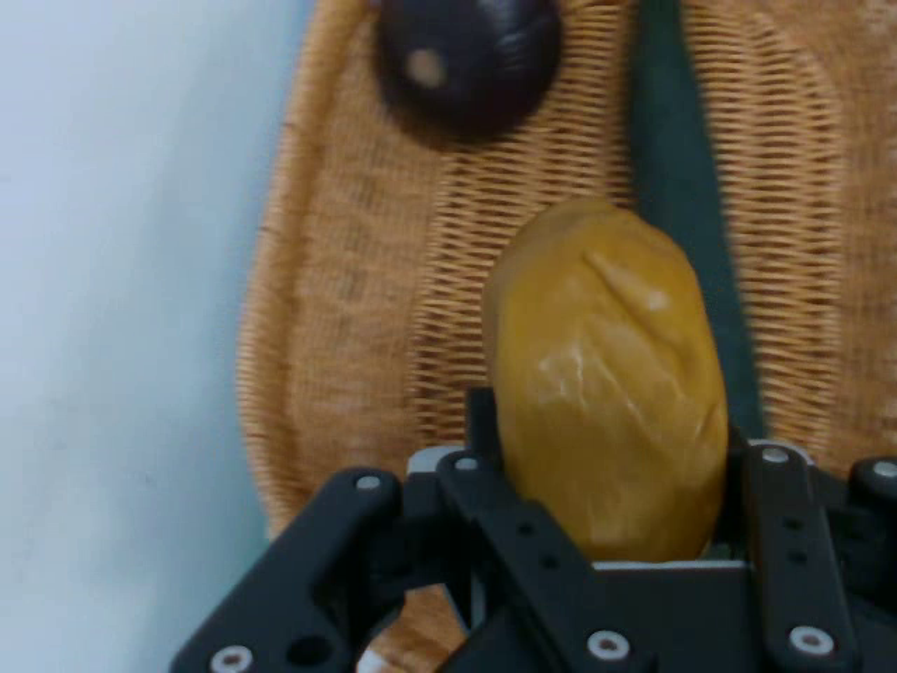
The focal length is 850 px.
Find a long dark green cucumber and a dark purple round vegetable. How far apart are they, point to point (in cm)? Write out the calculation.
Long dark green cucumber: at (681, 154), depth ≈ 33.0 cm
Dark purple round vegetable: at (466, 58), depth ≈ 34.3 cm
Offset across the image ≈ 9.3 cm
Depth offset = 34.3 - 33.0 = 1.3 cm
Straight-line distance = sqrt(offset across the image^2 + depth offset^2) = sqrt(9.3^2 + 1.3^2) = 9.4 cm
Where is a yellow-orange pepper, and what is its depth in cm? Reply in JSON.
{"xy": [610, 379], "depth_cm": 15.1}
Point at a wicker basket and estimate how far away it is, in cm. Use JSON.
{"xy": [366, 293], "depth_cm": 36.9}
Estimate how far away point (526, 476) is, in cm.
15.3
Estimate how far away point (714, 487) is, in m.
0.15
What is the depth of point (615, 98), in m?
0.39
